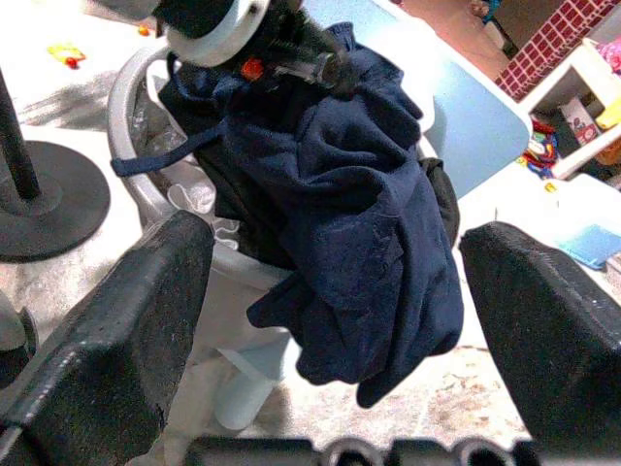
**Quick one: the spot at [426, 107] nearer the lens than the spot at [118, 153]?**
no

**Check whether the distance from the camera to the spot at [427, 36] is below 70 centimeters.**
yes

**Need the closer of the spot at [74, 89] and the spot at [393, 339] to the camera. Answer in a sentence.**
The spot at [393, 339] sits closer.

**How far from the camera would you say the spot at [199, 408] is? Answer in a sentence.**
The camera is 73.1 centimeters from the spot at [199, 408].

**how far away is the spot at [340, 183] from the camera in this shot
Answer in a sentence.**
The camera is 22.6 centimeters from the spot at [340, 183].

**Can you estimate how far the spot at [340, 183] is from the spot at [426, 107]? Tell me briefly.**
Approximately 24.5 centimeters.

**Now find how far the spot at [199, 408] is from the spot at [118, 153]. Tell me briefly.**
Roughly 57.0 centimeters in a straight line.

